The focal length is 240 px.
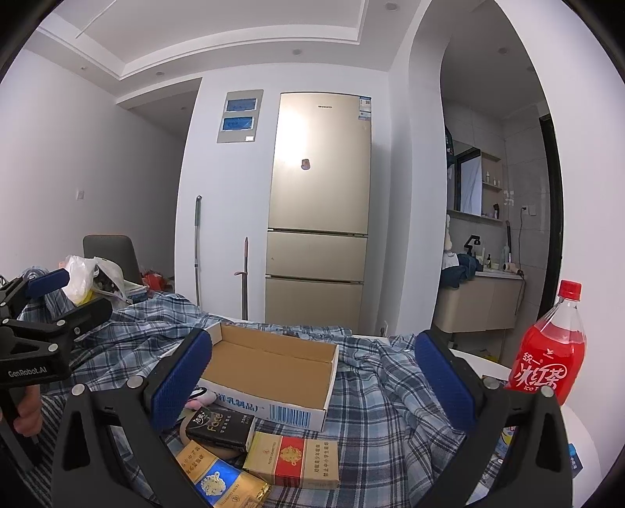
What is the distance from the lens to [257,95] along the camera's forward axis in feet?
5.33

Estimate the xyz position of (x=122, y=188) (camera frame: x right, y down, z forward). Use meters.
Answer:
(-2.327, -0.894, 2.171)

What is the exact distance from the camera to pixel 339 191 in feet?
3.96

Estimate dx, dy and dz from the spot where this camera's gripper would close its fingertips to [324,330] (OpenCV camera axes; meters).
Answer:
(0.029, 0.134, 0.446)

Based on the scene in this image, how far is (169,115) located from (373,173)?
2.74 meters

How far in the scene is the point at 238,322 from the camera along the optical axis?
1.836 feet

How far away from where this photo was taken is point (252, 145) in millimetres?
1685

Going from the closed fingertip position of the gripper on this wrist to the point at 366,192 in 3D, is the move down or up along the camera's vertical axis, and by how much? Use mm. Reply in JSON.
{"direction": "up", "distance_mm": 394}

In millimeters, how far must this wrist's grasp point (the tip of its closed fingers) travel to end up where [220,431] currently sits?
164

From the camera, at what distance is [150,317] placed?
439 millimetres

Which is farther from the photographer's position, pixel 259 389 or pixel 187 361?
pixel 259 389

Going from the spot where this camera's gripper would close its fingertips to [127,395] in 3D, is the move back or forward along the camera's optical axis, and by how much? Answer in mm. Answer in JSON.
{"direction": "back", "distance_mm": 78}

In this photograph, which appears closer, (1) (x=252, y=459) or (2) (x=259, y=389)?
(1) (x=252, y=459)

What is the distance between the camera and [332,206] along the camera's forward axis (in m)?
1.22

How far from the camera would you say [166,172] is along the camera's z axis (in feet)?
9.70

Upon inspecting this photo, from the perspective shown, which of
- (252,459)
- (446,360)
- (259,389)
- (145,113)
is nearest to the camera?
(446,360)

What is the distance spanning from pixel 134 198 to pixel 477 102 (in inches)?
156.30

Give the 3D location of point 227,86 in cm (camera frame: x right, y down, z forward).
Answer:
(-74.7, -154.6, 162.0)

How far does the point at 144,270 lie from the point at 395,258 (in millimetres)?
3134

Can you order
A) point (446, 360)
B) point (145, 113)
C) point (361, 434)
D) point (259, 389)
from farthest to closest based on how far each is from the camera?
1. point (145, 113)
2. point (259, 389)
3. point (361, 434)
4. point (446, 360)

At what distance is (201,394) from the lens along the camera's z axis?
237 millimetres

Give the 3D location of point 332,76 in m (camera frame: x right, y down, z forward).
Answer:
(0.173, -1.560, 1.588)

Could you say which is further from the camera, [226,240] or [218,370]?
[226,240]

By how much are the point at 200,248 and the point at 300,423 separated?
1.81m

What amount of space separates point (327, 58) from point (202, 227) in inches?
70.12

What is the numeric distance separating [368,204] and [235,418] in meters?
1.17

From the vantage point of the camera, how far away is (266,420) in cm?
25.0
